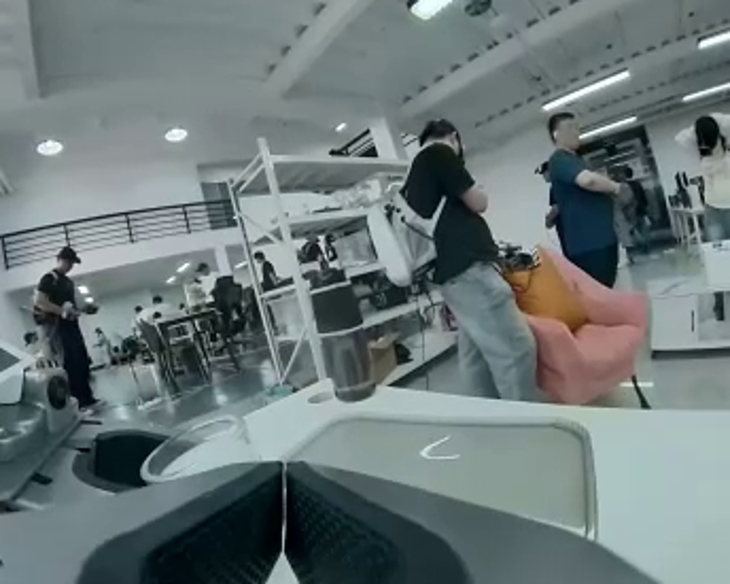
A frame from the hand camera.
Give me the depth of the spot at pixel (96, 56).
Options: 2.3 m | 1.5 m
1.5 m
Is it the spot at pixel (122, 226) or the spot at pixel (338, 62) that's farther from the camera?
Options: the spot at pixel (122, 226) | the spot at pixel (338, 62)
the spot at pixel (122, 226)
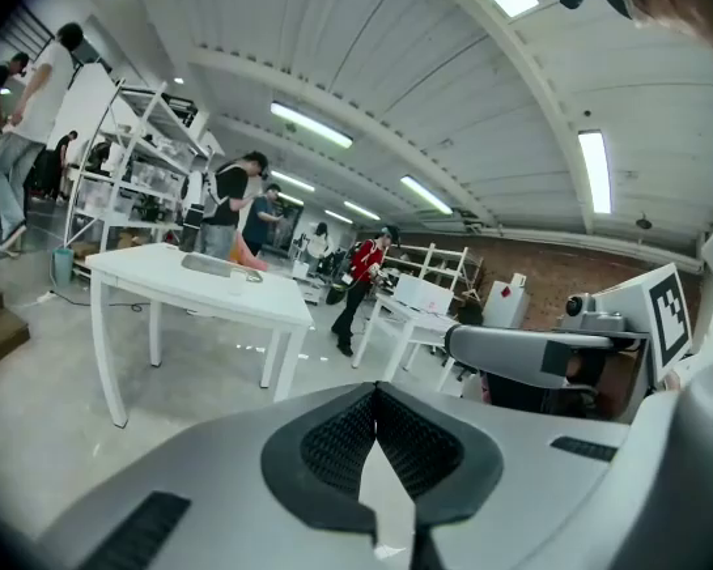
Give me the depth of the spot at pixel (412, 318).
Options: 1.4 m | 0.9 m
1.4 m
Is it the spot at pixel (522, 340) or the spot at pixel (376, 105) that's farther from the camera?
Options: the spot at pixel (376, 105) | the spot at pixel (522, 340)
the spot at pixel (376, 105)
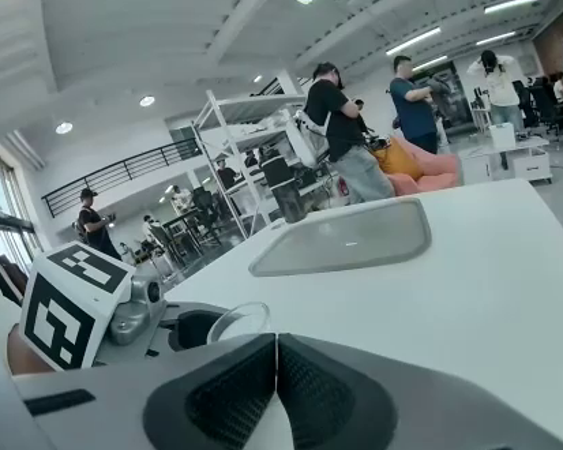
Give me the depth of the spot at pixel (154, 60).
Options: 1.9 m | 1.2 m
1.9 m
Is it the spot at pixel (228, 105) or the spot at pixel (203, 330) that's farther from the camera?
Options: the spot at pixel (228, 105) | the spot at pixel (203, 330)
the spot at pixel (228, 105)
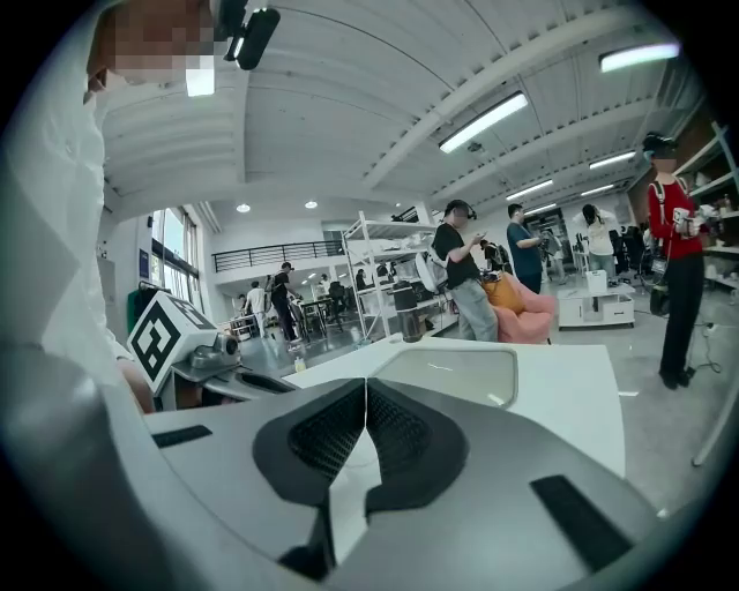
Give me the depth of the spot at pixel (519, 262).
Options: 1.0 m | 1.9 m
1.9 m
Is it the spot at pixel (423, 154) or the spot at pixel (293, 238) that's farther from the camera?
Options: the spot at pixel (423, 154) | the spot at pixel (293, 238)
the spot at pixel (293, 238)
